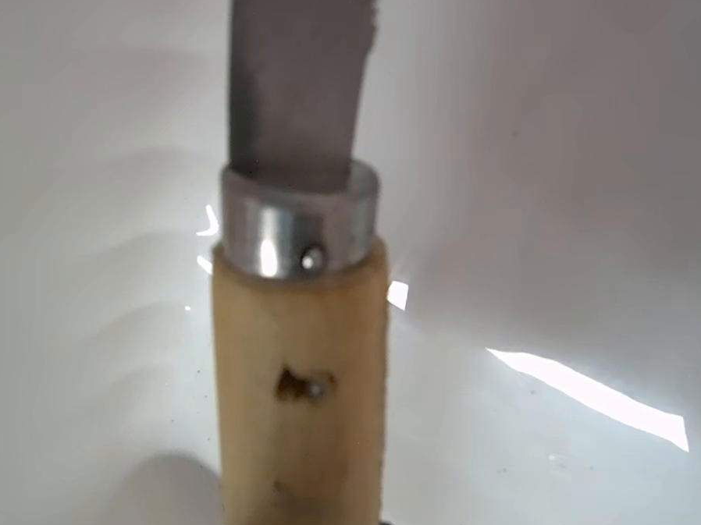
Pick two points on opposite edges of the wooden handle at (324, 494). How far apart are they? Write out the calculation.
Real size ≈ 2.0 cm
Edges: (222, 497), (380, 493)
Size in pixels = sqrt((380 - 222)^2 + (497 - 493)^2) = 158 px
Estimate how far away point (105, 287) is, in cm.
12.9
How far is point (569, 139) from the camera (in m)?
0.10
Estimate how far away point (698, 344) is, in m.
0.10
